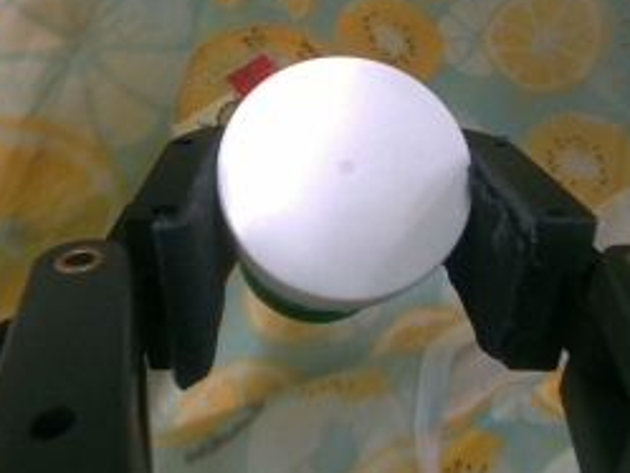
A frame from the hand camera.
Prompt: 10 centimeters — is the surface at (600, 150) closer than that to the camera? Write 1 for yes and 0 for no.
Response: 0

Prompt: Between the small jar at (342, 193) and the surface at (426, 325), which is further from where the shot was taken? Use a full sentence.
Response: In terms of distance to the camera, between the surface at (426, 325) and the small jar at (342, 193) the larger belongs to the surface at (426, 325).

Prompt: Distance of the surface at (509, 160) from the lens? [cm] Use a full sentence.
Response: The distance between the lens and the surface at (509, 160) is 9.3 centimeters.

